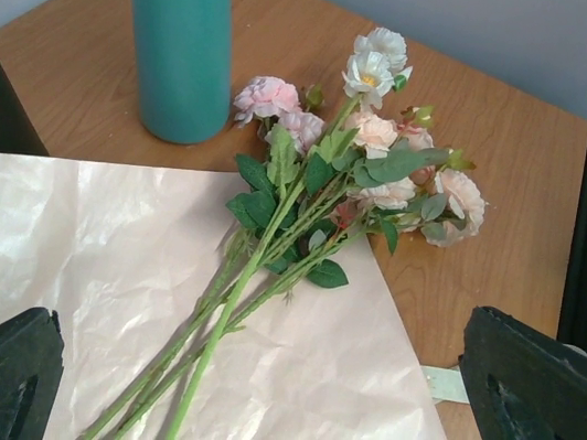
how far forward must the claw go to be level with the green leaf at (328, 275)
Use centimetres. 24.8 cm
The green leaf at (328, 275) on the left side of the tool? no
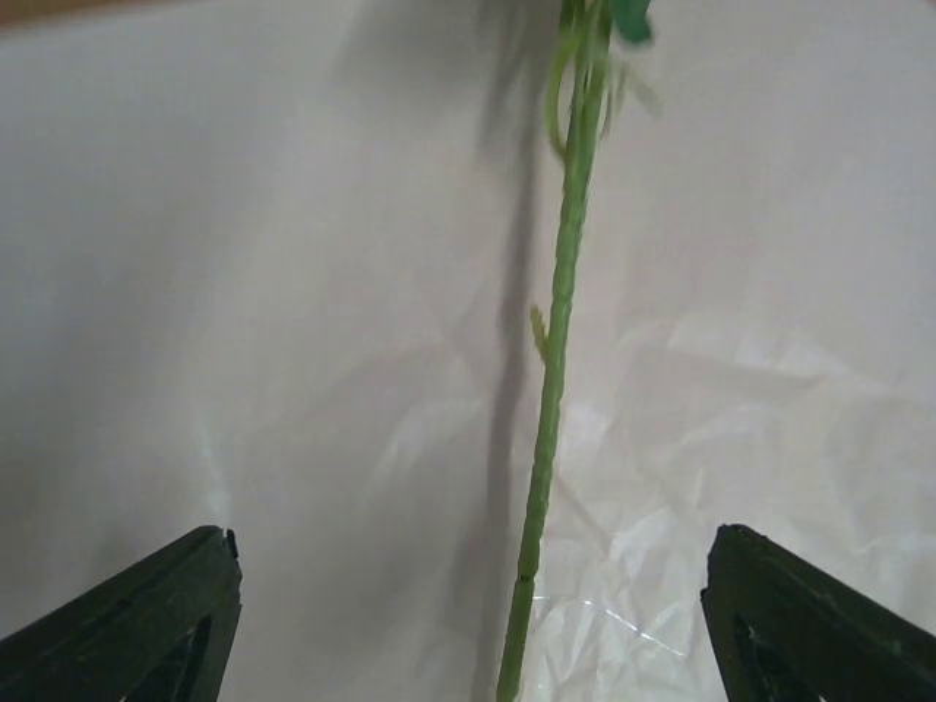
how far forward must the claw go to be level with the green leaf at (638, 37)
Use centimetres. 9.8 cm
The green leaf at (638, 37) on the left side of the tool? no
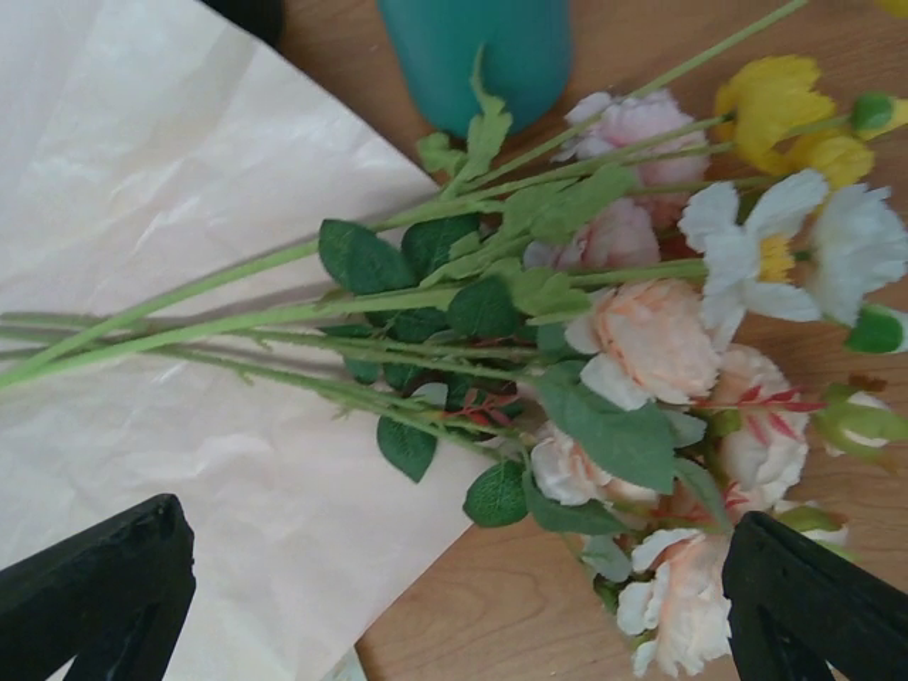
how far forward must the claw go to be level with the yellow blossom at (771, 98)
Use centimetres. 18.6 cm
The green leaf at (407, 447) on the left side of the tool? yes
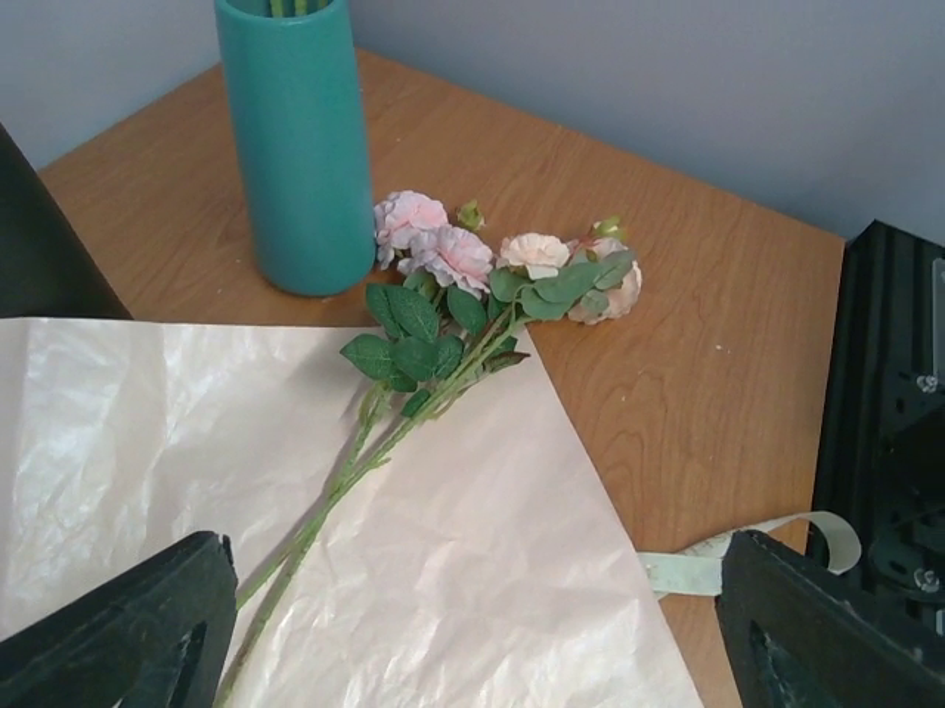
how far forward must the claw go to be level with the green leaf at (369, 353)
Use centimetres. 26.3 cm
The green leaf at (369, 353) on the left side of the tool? yes
